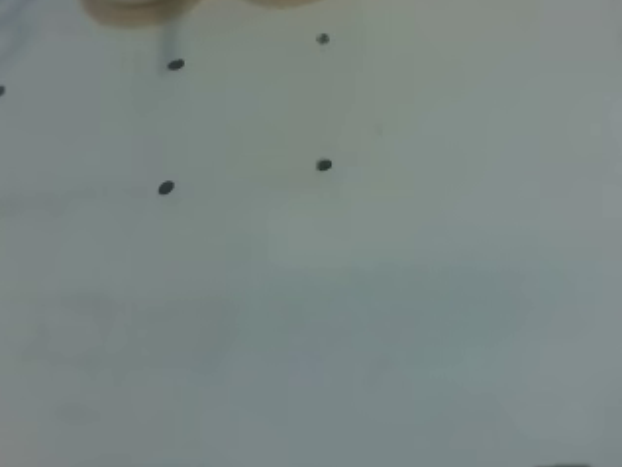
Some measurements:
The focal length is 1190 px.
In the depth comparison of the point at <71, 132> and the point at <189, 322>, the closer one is the point at <189, 322>.
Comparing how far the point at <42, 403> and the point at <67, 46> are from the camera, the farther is the point at <67, 46>.
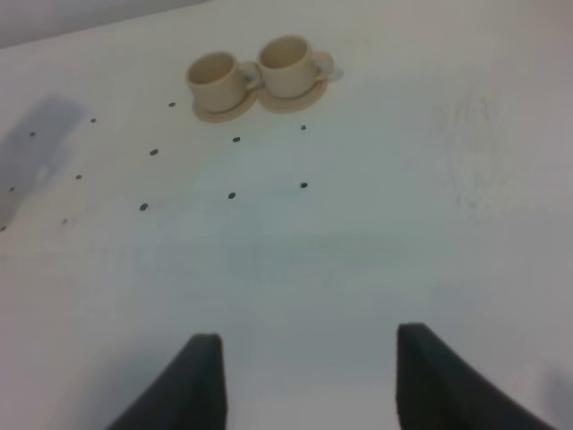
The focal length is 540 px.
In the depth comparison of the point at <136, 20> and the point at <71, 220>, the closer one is the point at <71, 220>.
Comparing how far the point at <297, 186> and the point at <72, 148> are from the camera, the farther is the point at <72, 148>.
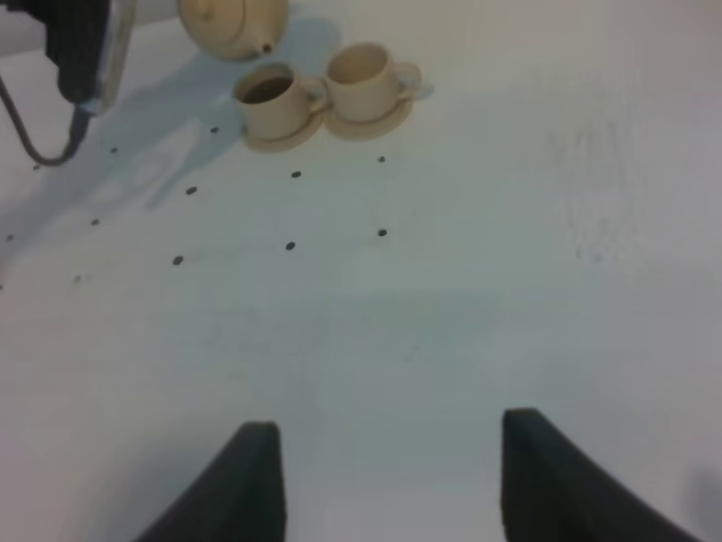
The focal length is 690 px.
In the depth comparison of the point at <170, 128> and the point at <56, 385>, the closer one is the point at <56, 385>.
